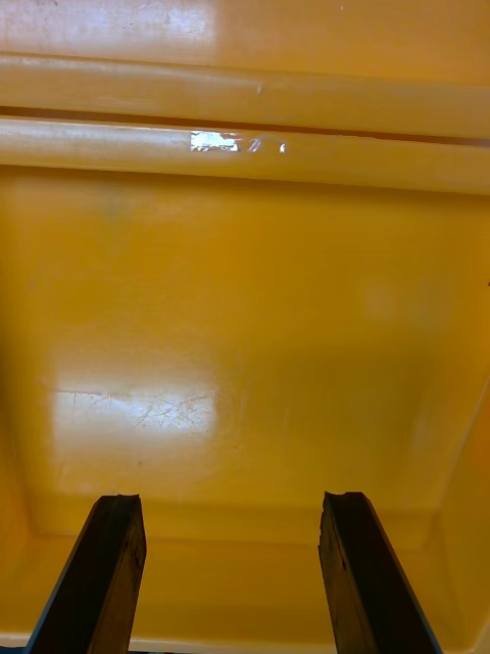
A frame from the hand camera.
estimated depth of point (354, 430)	0.259m
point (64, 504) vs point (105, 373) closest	Point (105, 373)
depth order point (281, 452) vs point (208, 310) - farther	Point (281, 452)
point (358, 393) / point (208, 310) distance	0.107m
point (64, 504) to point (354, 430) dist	0.212m
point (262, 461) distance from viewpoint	0.269m
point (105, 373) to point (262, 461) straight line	0.119m
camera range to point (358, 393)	0.247m
